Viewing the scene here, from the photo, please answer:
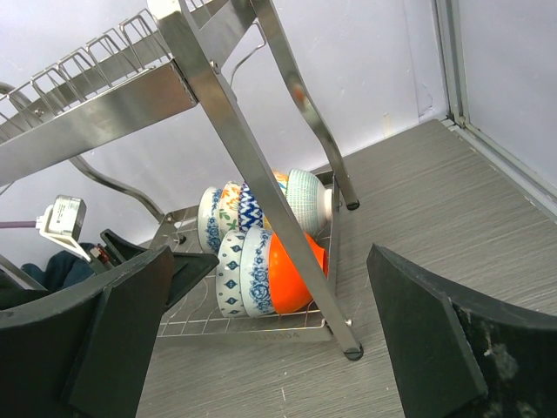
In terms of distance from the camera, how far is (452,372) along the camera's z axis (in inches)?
3.15

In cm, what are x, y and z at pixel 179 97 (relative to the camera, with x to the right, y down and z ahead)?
(-5.8, -7.1, 21.0)

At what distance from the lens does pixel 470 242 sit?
17.48 inches

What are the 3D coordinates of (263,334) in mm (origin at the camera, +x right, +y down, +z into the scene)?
(-12, 142, 399)

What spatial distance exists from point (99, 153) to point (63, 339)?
71.2 centimetres

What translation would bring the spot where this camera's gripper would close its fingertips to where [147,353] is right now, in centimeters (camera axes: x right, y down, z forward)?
(-4.4, 3.3, -2.6)

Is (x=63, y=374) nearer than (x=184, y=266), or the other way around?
(x=63, y=374)

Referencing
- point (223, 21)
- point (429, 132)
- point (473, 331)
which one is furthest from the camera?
point (429, 132)

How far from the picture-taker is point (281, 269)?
381mm

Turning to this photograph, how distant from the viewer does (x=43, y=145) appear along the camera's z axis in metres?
0.26

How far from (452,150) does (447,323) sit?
0.58 metres

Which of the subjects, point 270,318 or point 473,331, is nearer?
point 473,331

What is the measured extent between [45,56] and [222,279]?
51.2cm

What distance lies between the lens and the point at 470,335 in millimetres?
73

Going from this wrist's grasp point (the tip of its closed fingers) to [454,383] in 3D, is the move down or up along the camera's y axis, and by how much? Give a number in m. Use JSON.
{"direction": "down", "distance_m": 0.022}

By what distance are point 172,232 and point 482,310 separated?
2.381 ft

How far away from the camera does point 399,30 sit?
602 millimetres

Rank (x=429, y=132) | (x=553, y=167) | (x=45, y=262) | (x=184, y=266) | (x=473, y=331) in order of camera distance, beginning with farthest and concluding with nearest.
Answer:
(x=45, y=262)
(x=429, y=132)
(x=553, y=167)
(x=184, y=266)
(x=473, y=331)

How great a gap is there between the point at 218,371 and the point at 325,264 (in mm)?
215

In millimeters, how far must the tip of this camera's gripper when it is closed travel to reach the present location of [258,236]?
262

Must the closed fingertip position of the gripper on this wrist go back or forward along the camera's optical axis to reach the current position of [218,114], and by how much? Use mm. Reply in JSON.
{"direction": "forward", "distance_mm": 66}

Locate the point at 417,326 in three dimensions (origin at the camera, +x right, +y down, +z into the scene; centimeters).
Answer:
(4.2, 3.3, 10.0)

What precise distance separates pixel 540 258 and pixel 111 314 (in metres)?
0.46

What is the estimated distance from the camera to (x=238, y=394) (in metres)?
0.43

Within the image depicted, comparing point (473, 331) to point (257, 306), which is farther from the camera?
point (257, 306)

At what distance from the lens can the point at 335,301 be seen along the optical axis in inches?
13.39

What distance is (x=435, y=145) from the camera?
2.009 feet
